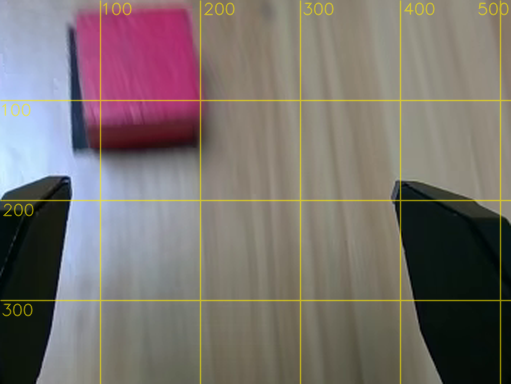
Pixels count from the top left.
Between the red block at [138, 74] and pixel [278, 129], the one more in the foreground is the red block at [138, 74].
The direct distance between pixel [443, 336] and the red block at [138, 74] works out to 13 cm.
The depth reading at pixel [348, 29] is 25 cm.
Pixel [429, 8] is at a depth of 26 cm.
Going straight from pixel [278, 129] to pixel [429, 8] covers 9 cm.
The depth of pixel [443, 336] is 11 cm.
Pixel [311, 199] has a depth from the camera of 24 cm.
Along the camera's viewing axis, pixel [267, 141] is 24 cm out.
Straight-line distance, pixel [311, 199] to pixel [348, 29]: 8 cm.
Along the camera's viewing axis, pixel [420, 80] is 26 cm out.
